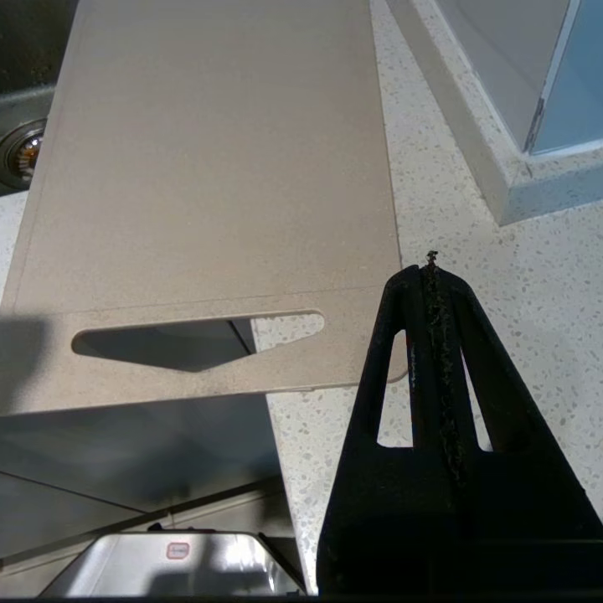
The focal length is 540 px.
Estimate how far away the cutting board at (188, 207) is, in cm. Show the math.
Actual size ≈ 24.9 cm
Endpoints: (26, 207), (393, 207)
Apparent size = 393 - 26 = 367 px
Distance = focal length × actual size / apparent size = 540 × 24.9 / 367 = 36.6 cm
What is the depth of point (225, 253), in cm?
34.4
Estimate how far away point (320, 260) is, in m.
0.339
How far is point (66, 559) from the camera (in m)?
1.101
